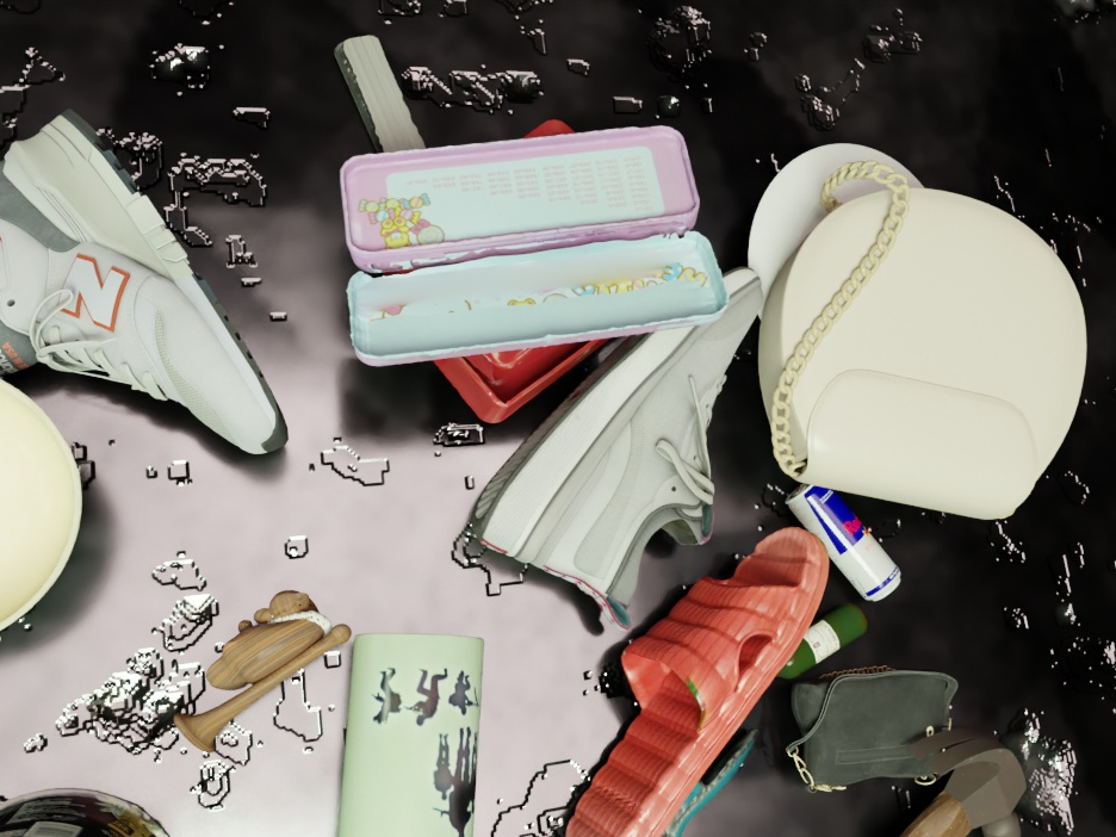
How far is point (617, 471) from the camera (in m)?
0.669
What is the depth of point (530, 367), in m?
0.660
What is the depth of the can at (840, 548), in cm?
77.0
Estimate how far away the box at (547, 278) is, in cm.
64.4
